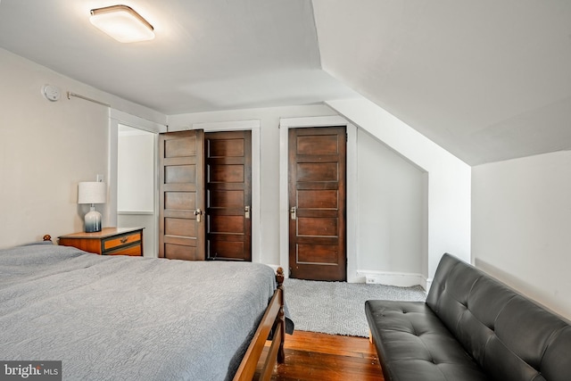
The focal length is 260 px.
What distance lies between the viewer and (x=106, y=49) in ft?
7.14

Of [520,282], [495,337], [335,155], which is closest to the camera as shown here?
[495,337]

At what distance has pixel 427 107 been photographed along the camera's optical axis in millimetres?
1779

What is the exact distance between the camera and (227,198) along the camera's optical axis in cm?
397

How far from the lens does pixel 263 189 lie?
383cm

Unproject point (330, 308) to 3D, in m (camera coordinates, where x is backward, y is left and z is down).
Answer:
(-2.77, -0.48, 1.25)

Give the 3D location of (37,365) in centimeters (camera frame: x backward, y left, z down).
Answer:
(-76, 72, 51)

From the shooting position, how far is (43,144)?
2.45m

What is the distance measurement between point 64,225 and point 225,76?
2217mm

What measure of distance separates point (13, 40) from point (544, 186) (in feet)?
12.1

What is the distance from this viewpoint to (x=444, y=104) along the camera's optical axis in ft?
5.12

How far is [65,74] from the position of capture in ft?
8.66

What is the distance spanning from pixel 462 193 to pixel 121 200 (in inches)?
194

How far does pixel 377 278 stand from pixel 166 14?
3539 mm

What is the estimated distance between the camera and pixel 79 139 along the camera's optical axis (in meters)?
2.80

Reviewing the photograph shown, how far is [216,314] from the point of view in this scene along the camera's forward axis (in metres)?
1.10

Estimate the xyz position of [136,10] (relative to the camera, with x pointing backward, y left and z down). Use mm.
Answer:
(-1669, 949, -1151)

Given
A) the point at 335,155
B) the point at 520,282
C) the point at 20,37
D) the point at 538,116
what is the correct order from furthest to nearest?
1. the point at 335,155
2. the point at 20,37
3. the point at 520,282
4. the point at 538,116

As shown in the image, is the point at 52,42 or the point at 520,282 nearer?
the point at 520,282

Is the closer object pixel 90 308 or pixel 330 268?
pixel 90 308

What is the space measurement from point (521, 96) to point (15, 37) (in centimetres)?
323

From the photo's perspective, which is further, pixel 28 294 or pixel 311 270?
pixel 311 270

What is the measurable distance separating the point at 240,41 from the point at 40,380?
7.11 feet
